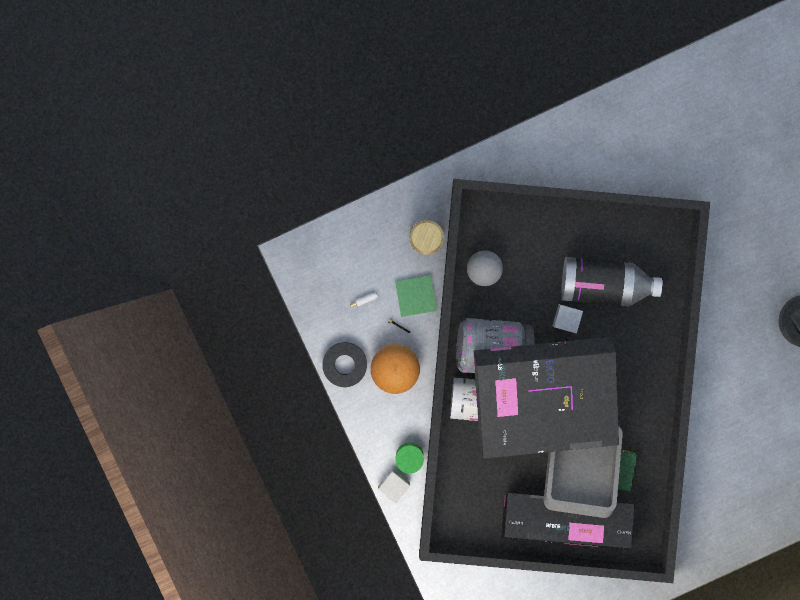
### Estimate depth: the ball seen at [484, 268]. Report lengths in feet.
9.7

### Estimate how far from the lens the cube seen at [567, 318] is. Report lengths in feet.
9.7

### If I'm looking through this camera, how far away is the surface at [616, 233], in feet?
9.8

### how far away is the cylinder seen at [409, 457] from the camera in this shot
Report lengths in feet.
9.8

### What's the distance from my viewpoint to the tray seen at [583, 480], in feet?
9.7

